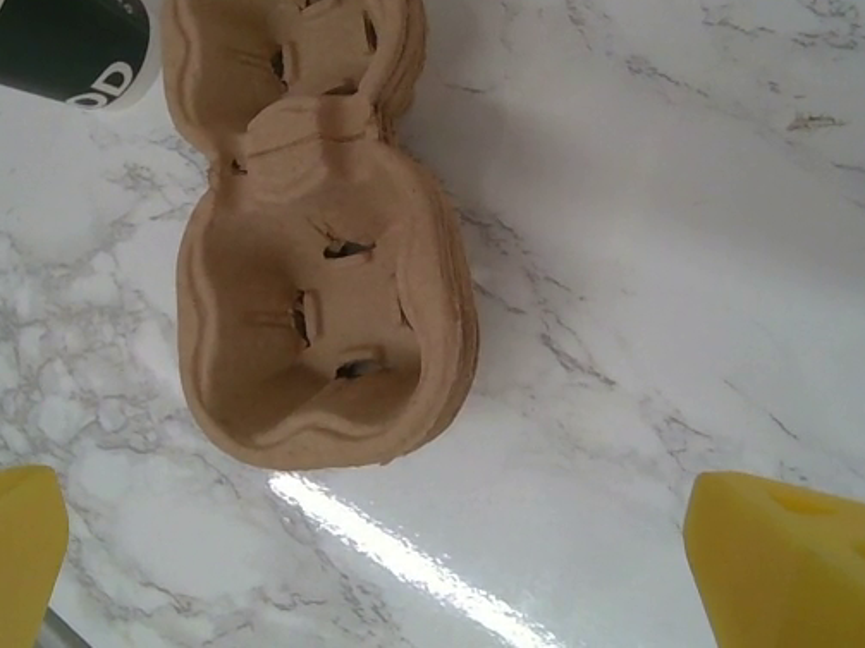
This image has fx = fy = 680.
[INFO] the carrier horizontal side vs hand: Left
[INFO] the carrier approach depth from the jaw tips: 14.8 centimeters
